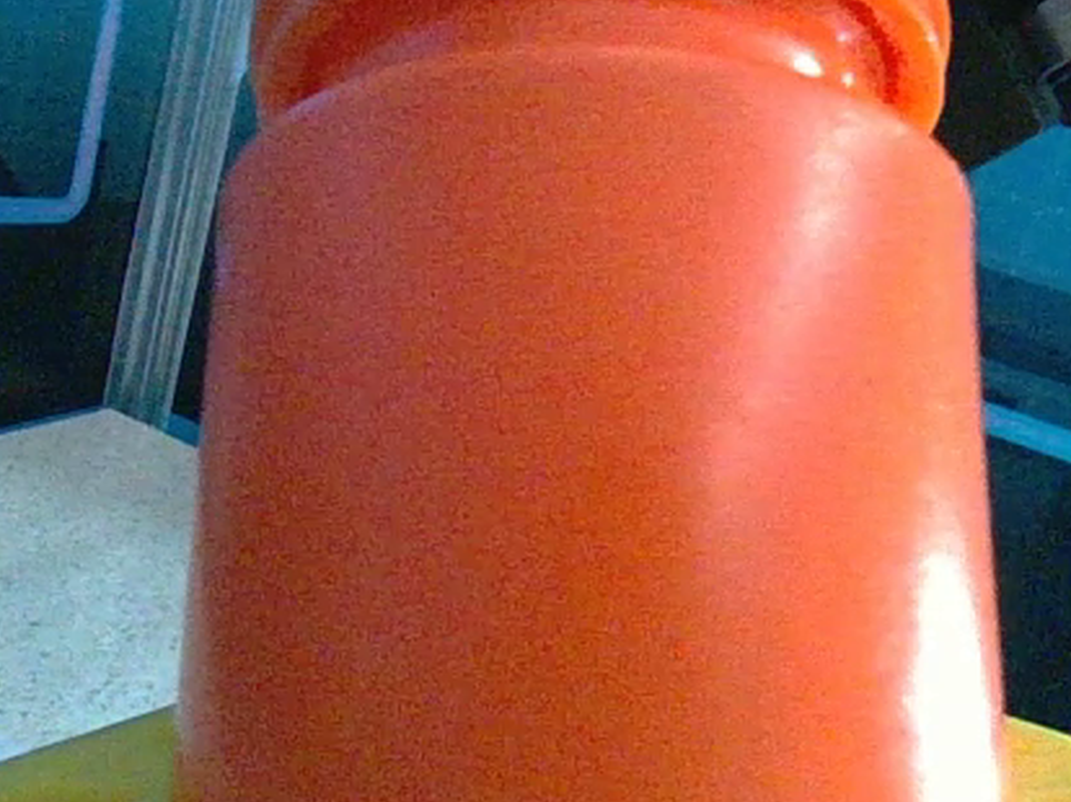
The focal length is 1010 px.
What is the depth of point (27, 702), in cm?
44.2
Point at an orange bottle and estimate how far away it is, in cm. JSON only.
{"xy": [593, 668], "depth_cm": 4.8}
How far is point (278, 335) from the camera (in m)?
0.06
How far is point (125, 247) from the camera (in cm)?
76.8
